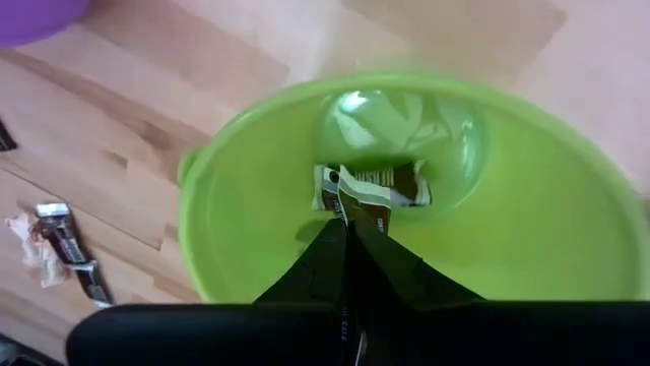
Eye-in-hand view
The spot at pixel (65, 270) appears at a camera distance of 360 millimeters.
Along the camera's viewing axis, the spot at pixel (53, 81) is 245 millimeters out.
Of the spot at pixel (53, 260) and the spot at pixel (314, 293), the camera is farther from the spot at pixel (53, 260).
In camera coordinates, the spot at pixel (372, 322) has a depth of 83 millimeters.
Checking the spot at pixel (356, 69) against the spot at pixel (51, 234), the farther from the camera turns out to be the spot at pixel (51, 234).
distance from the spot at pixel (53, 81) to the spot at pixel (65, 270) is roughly 223 millimeters
